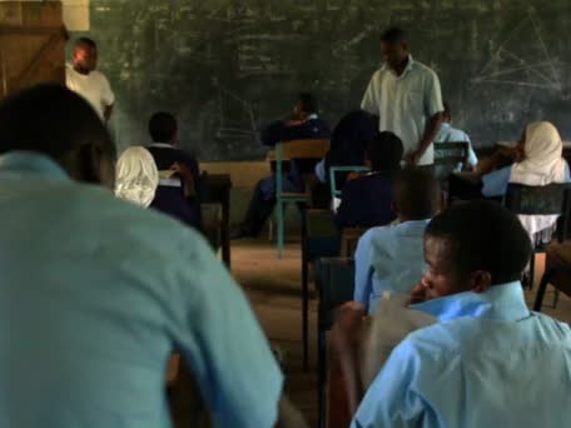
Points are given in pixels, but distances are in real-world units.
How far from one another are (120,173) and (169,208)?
293 mm

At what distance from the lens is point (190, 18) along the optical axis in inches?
253

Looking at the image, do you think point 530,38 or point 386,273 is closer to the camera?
point 386,273

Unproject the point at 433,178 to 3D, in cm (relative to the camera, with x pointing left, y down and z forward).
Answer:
(-48, -12, 241)

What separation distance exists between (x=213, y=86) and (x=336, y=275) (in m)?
4.28

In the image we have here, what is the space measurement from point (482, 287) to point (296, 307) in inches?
126

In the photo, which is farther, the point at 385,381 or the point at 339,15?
the point at 339,15

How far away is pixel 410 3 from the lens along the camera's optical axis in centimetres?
654

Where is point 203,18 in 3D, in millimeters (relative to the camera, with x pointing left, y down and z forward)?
(710, -1697, 6439)

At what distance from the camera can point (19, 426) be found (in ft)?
2.38

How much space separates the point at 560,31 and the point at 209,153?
10.9 feet

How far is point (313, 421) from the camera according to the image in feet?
9.73

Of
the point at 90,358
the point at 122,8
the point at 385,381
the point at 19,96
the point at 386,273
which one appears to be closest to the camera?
the point at 90,358

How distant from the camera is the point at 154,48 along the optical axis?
645cm

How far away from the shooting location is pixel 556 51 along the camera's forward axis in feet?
22.0

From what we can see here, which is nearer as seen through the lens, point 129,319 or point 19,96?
point 129,319

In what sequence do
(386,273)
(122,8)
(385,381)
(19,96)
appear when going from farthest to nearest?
(122,8), (386,273), (385,381), (19,96)

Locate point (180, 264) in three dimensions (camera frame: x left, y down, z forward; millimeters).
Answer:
(107, 52, 764)

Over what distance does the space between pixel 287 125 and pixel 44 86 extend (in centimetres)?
520

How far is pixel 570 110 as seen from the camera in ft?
22.3

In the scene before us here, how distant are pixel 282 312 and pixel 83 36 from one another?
11.0 feet

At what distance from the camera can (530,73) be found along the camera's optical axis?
6727 mm

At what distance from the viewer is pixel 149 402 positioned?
77cm
